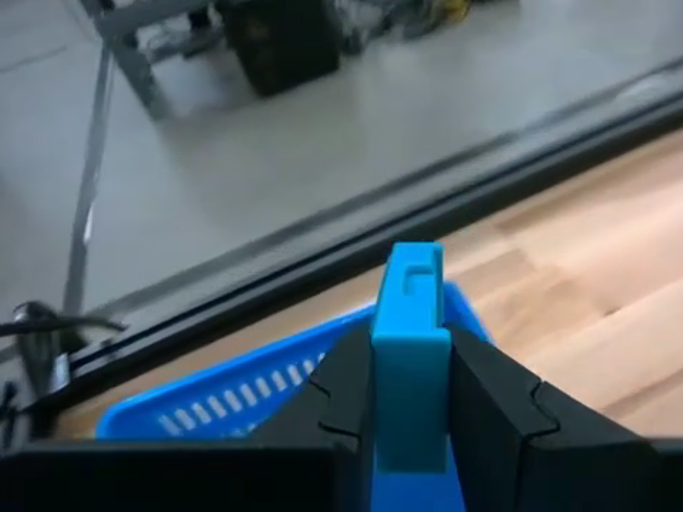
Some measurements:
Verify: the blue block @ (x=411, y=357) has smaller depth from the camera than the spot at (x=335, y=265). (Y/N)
Y
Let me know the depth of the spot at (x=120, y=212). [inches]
82.7 in
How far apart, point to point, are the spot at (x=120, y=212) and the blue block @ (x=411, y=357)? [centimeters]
225.6 cm
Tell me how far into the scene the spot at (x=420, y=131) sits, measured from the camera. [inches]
76.6 in
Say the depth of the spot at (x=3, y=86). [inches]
143.4 in
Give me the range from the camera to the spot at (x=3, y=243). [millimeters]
2102 mm
